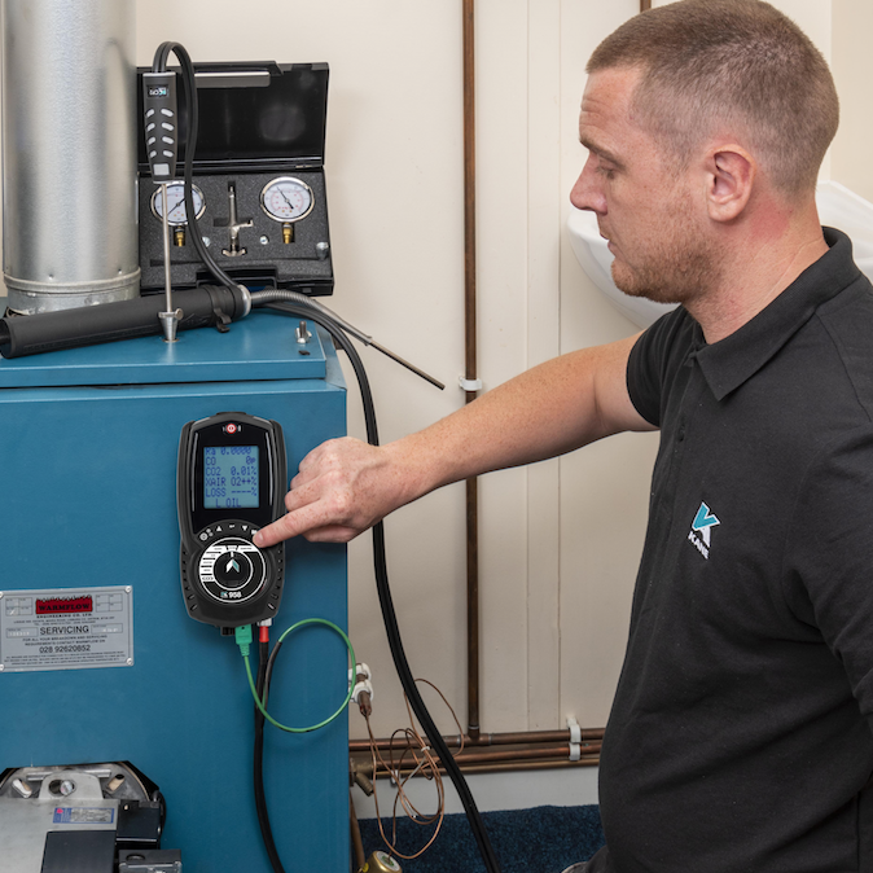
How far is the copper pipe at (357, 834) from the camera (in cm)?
148.7
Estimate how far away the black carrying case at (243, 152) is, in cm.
132.9
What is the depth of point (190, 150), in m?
1.168
